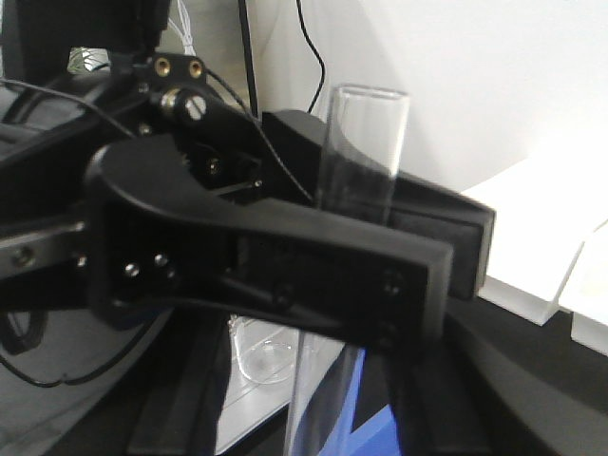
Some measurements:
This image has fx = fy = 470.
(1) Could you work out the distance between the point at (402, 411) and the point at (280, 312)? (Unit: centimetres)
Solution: ~3.2 cm
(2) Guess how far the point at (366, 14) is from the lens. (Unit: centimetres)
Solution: ~87.3 cm
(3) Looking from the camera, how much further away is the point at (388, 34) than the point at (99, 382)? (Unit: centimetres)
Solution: ~32.4 cm
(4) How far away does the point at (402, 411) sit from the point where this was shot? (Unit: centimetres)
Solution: ~9.1 cm
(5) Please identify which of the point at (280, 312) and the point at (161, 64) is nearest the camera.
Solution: the point at (280, 312)
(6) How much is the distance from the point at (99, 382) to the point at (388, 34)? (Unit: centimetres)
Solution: ~70.9 cm
